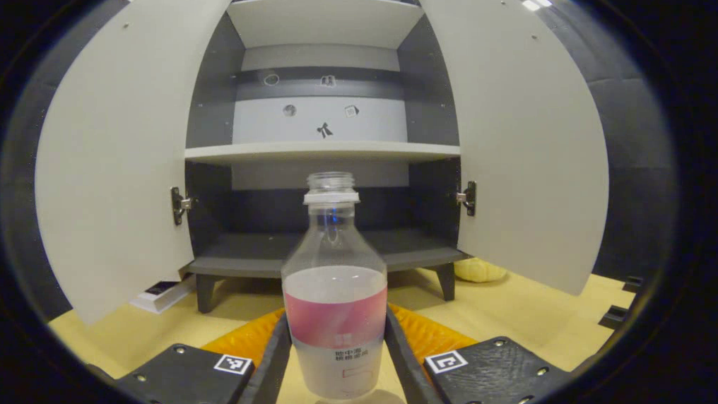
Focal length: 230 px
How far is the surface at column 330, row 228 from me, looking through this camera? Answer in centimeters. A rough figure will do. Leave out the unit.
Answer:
13
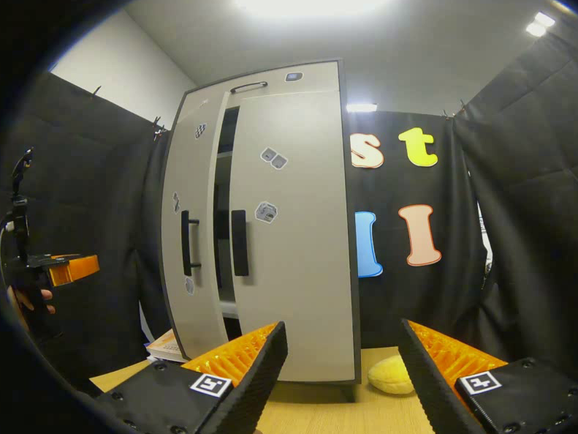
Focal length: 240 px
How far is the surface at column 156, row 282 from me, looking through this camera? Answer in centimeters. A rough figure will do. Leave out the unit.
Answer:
118
